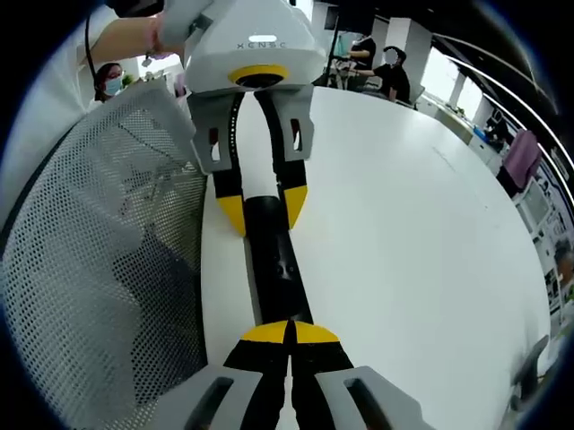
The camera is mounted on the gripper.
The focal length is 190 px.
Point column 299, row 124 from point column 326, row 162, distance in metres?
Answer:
Approx. 0.143 meters
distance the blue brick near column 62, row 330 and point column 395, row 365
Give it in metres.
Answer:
Not found
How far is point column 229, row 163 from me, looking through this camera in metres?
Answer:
Approx. 0.142 meters
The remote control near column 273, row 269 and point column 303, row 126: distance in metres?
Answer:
Approx. 0.123 meters
